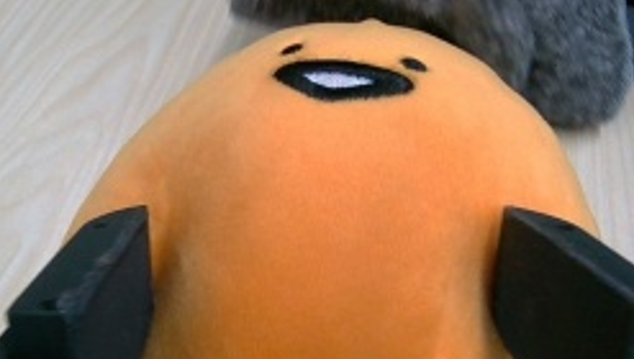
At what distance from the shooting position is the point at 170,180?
0.092 meters

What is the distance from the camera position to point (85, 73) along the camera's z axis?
0.262 metres

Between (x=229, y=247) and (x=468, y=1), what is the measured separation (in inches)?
5.48

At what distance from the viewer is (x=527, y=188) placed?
96mm

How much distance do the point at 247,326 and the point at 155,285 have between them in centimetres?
2.0

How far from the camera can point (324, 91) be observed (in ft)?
0.299

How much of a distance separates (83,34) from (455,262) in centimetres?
25.7

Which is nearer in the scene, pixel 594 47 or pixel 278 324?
pixel 278 324

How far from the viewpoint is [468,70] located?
4.21 inches

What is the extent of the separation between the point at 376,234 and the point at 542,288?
24 mm

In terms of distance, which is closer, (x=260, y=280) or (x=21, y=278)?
(x=260, y=280)

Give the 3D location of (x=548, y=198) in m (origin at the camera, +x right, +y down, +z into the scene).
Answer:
(0.039, 0.003, 0.099)

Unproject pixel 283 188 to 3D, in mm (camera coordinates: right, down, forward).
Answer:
(-5, 1, 81)

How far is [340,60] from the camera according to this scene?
0.324 ft

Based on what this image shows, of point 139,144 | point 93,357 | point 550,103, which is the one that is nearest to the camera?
point 93,357

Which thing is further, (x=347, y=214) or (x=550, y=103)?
(x=550, y=103)

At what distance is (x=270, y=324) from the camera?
0.076 metres

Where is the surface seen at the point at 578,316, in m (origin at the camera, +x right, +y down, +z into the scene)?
(0.033, 0.018, 0.073)

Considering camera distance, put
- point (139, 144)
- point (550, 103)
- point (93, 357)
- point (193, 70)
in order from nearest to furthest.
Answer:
point (93, 357), point (139, 144), point (550, 103), point (193, 70)

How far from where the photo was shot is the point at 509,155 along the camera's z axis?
96 millimetres

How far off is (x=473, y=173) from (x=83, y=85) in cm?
21.8

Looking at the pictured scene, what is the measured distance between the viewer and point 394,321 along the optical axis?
0.252 feet
